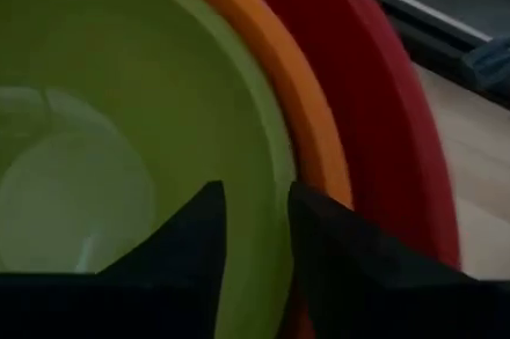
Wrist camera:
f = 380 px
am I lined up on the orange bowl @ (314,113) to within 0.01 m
no
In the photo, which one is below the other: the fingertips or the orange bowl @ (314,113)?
the fingertips
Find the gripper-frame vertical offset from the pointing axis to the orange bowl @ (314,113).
0.023 m up
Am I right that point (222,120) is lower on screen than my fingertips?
no
